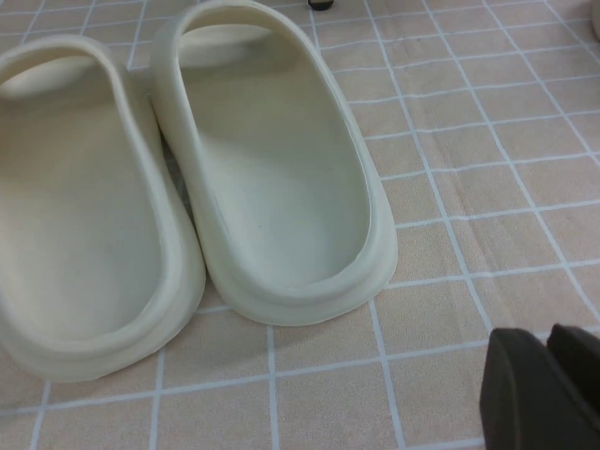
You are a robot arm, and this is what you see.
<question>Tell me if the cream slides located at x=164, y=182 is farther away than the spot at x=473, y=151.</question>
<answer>No.</answer>
